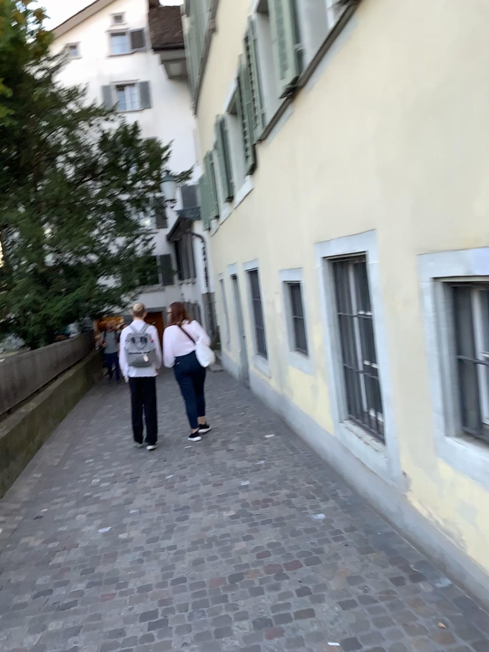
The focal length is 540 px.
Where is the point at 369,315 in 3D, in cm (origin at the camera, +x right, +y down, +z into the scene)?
(86, -2, 371)

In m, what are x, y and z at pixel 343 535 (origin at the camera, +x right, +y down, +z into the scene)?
(0.63, 1.35, 3.39)

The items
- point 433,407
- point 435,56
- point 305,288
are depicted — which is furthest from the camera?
point 305,288

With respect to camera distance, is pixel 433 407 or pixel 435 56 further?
pixel 433 407

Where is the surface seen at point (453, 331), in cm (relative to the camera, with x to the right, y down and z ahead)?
(100, 6, 259)

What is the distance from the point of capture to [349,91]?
3.36m

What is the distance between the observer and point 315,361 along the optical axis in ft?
16.0

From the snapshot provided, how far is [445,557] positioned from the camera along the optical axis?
275 cm

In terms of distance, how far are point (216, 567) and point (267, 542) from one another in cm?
40

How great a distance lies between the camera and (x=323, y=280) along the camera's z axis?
4473 mm

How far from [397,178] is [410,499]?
1805 mm

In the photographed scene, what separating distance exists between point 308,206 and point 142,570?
2.97 metres

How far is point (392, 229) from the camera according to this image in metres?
2.94

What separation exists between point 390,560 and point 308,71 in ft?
11.5

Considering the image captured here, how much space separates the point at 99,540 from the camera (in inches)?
153

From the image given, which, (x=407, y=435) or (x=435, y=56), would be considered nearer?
(x=435, y=56)

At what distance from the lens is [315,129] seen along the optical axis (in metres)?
4.12

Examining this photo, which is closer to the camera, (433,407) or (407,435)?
(433,407)

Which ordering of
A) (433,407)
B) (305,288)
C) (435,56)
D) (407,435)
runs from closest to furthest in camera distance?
(435,56) → (433,407) → (407,435) → (305,288)

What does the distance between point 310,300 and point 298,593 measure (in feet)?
8.58

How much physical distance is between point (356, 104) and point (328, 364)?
2.09m

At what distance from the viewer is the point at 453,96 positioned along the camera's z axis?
7.28ft

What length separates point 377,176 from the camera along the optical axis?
3.07m
